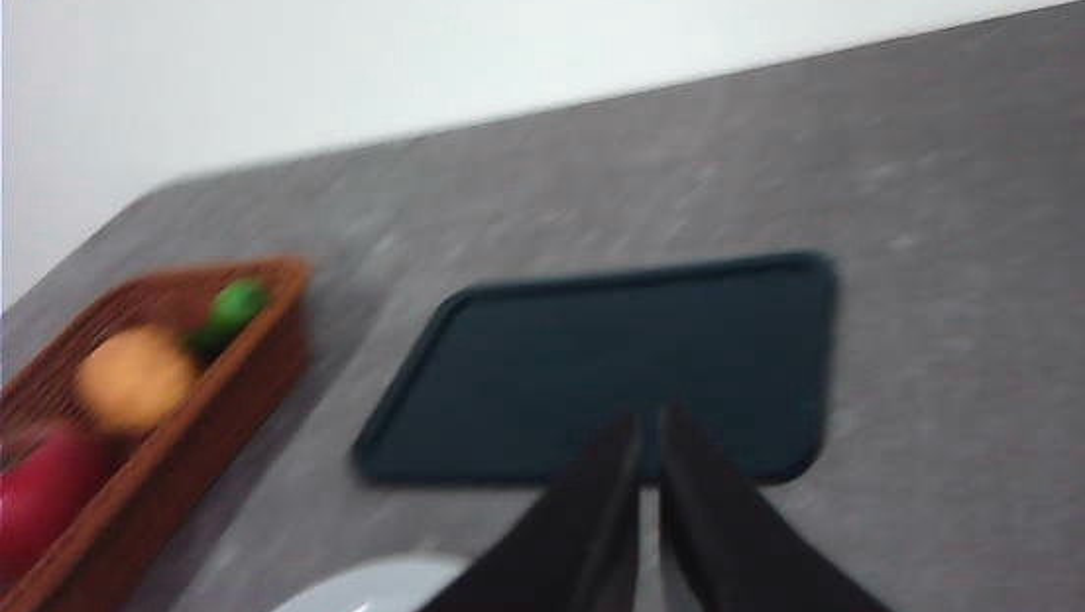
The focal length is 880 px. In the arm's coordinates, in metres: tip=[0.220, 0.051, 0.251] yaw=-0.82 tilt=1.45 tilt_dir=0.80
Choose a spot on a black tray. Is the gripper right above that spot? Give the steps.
Black tray: pixel (610, 363)
Where the gripper would land: below the image
Error right in the image ≈ -0.098 m
Error up in the image ≈ 0.304 m
Image right, in the arm's axes = (cos(yaw), sin(yaw)) = (cos(-0.82), sin(-0.82)) = (0.682, -0.731)
Image up, in the arm's axes = (-sin(yaw), cos(yaw)) = (0.731, 0.682)
Move = error right * image right + error up * image up = -0.098 * (0.682, -0.731) + 0.304 * (0.731, 0.682) = (0.155, 0.279) m
Target = tip + move = (0.220, 0.051) + (0.155, 0.279) = (0.375, 0.330) m
Distance to move = sqrt(0.155^2 + 0.279^2) = 0.319 m
Lined up (within 0.02 m)? 0.319 >= 0.02, so no
